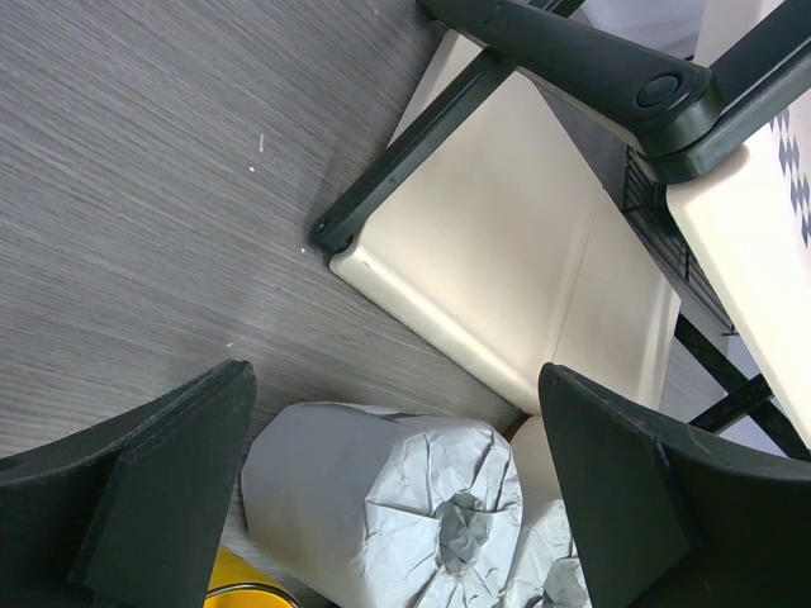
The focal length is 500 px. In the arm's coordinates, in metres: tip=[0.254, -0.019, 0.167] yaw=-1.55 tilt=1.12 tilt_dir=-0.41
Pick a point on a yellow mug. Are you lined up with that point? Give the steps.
Yellow mug: at (237, 585)
Spot straight below the gripper: (207, 357)
Gap right in the picture ≈ -0.016 m (measured parallel to the ground, though from here the point appears right of the landing spot)
Gap up in the picture ≈ -0.084 m
Picture right, in the arm's axes = (cos(yaw), sin(yaw)) = (cos(-1.55), sin(-1.55)) = (0.021, -1.000)
Picture up, in the arm's axes = (-sin(yaw), cos(yaw)) = (1.000, 0.021)
Move = gap right * picture right + gap up * picture up = -0.016 * (0.021, -1.000) + (-0.084) * (1.000, 0.021) = (-0.084, 0.014) m
New position = tip + move = (0.254, -0.019) + (-0.084, 0.014) = (0.170, -0.005) m
Length of the move = sqrt((-0.084)^2 + 0.014^2) = 0.085 m
Lined up (within 0.02 m)? 0.085 >= 0.02, so no
